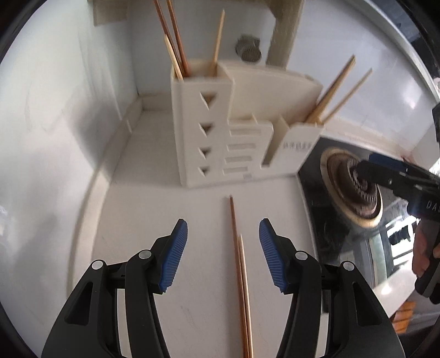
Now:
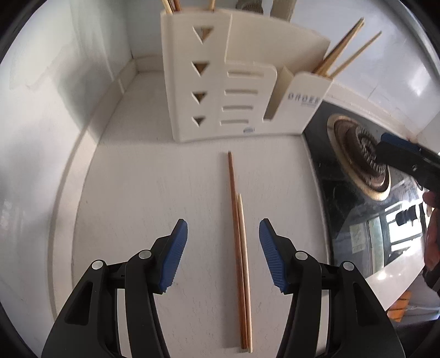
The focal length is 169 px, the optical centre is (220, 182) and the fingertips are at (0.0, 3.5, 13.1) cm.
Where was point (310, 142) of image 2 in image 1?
[304, 182]
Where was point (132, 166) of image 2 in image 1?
[145, 208]
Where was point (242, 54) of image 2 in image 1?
[243, 109]
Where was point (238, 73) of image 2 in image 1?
[238, 130]
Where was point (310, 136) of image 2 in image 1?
[304, 176]
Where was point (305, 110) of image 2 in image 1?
[299, 155]
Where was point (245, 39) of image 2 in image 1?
[245, 93]
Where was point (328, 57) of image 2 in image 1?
[321, 101]
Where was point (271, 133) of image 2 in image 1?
[268, 177]
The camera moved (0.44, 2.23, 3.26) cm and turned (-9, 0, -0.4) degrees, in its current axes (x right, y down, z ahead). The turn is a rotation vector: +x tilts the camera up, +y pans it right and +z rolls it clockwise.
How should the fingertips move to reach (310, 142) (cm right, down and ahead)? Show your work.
In image 1: (304, 182)
Lens distortion: too large to triangulate
Estimated depth ≈ 24.9 cm
Right of the camera ≈ 15.0 cm
Down from the camera ≈ -6.8 cm
Offset = (right, down, depth) − fingertips = (15.0, -6.8, 24.9) − (0.0, 3.5, 13.1) = (15.0, -10.3, 11.8) cm
Would the fingertips close on that exact spot? no
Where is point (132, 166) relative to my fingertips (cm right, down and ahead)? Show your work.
In image 1: (145, 208)
Lens distortion: too large to triangulate
Estimated depth ≈ 20.5 cm
Right of the camera ≈ -11.8 cm
Down from the camera ≈ -2.2 cm
Offset = (right, down, depth) − fingertips = (-11.8, -2.2, 20.5) − (0.0, 3.5, 13.1) = (-11.8, -5.7, 7.4) cm
Would the fingertips close on that exact spot? no
